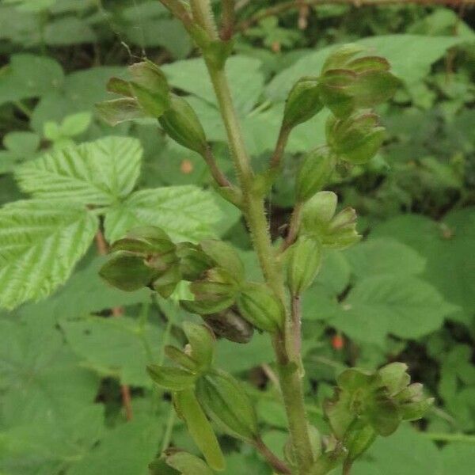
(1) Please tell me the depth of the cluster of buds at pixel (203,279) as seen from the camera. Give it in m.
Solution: Around 0.126 metres
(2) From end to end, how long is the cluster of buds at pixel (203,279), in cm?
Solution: Around 1.9 centimetres
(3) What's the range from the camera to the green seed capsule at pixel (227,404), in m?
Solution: Around 0.133 metres
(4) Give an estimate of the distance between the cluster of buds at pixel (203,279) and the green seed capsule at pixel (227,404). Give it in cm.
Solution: Around 1.5 centimetres
